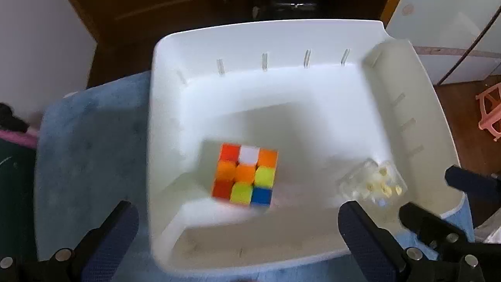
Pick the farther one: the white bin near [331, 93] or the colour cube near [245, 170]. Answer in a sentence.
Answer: The white bin, it's more distant.
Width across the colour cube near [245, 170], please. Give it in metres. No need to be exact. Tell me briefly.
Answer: Just about 0.05 metres.
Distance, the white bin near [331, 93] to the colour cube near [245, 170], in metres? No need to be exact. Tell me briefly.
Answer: About 0.17 metres.
